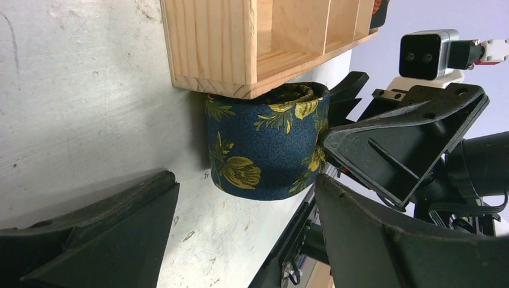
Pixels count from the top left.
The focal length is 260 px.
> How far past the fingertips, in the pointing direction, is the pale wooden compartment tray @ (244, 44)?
The pale wooden compartment tray @ (244, 44): 0.020 m.
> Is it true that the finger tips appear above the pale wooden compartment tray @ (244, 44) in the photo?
No.
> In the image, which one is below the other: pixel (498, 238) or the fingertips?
In the image, pixel (498, 238) is below the fingertips.
